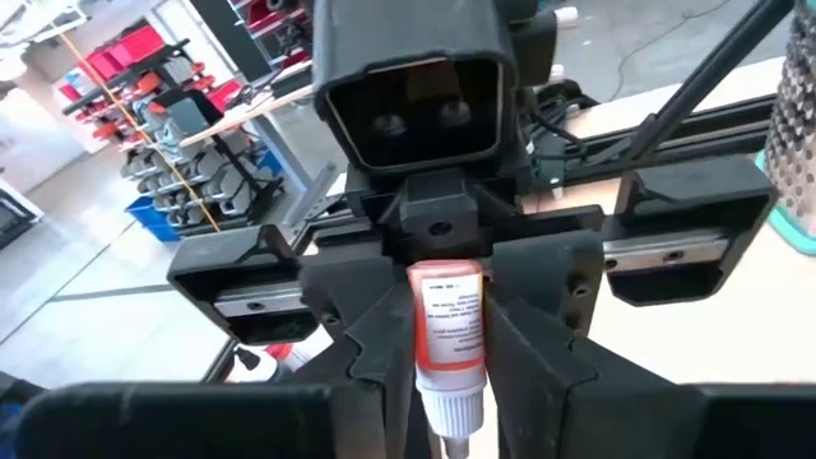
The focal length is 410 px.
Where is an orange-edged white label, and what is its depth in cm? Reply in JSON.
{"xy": [451, 293], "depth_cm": 9.6}
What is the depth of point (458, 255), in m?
0.129
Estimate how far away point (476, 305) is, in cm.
9.8
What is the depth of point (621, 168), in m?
0.476
